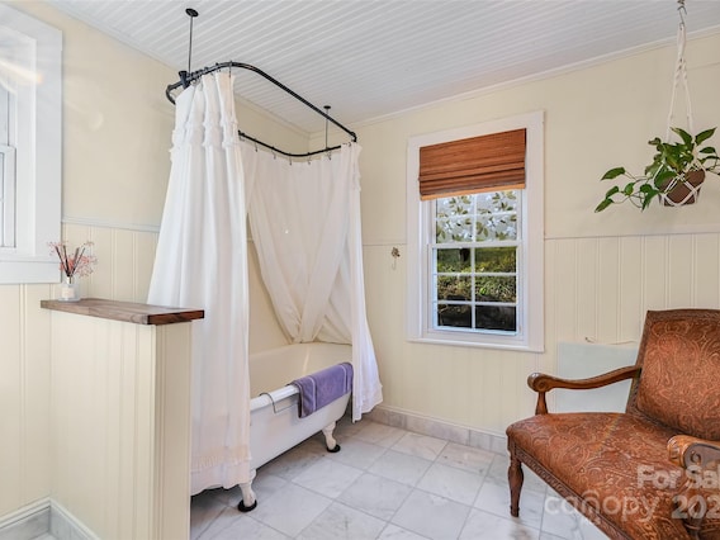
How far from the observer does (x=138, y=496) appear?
130 centimetres

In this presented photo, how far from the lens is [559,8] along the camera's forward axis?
1.72 meters

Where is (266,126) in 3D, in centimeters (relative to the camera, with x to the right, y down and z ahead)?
(-76, -117, 287)

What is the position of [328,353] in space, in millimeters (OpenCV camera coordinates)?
(-260, 697, 2951)

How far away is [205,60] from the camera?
2173 millimetres

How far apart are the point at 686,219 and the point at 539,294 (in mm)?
844

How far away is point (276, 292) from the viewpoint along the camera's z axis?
110 inches

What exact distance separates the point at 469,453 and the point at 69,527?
221cm

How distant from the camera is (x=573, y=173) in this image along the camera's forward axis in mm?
2207

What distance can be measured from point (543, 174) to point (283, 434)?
2.29m

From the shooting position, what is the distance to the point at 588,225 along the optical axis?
7.07 ft

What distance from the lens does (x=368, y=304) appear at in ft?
9.71

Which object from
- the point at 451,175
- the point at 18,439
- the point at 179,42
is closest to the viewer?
the point at 18,439

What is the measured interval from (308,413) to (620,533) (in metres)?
1.50

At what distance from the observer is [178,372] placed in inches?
52.2

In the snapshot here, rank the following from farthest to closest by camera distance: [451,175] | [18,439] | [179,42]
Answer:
[451,175]
[179,42]
[18,439]

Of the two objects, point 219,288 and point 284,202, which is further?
point 284,202

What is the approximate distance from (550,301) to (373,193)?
61.1 inches

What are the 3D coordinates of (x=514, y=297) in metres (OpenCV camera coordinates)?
(1.08, 0.19, 2.46)

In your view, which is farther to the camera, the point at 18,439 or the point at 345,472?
the point at 345,472

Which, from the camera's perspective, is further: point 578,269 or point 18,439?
point 578,269

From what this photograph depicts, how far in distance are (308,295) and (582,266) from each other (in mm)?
1925

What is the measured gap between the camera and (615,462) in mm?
1330
